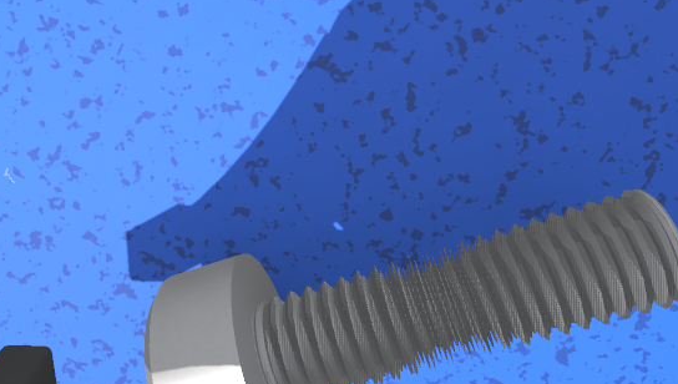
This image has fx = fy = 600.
Prompt: More than 50mm between the camera and the bolt at [317, 342]? Return a boolean.
Response: True

Prompt: What's the camera depth reading for point [160, 132], in mm?
Response: 118

Prompt: How much distance separates the camera from point [611, 87], in mm?
Response: 116

Prompt: Tell me the distance from the viewpoint to point [72, 279]. Use mm.
Response: 128

Prompt: What's the depth to point [64, 236], in mm?
Response: 125

Prompt: Let me know the depth of point [367, 46]. Use mm.
Response: 113

